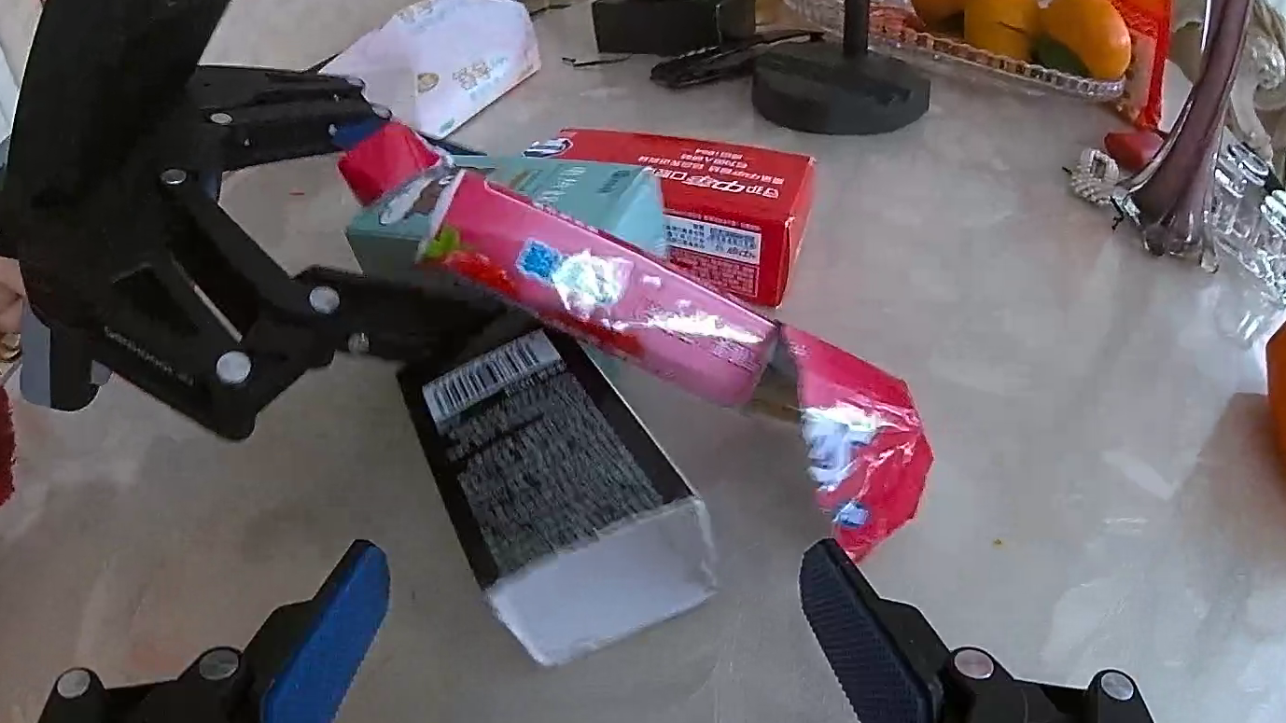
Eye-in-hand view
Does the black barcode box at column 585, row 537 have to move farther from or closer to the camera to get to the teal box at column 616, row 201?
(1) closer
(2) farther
2
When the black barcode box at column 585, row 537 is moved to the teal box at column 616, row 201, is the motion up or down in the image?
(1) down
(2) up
2
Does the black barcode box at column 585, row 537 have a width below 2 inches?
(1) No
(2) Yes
2
